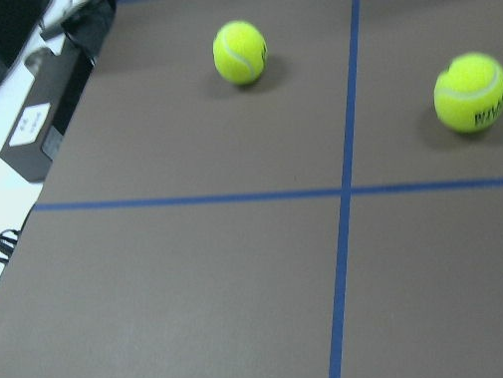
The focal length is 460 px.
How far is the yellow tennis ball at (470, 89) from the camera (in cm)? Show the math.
Real size ≈ 7.7 cm
Endpoints: (470, 53), (470, 132)
Apparent size = 132 - 53 = 79 px
Depth = focal length × real size / apparent size = 460 × 7.7 / 79 = 44.8 cm
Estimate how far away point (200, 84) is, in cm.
62.7
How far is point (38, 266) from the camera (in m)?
0.53
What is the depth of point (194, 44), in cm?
67.6
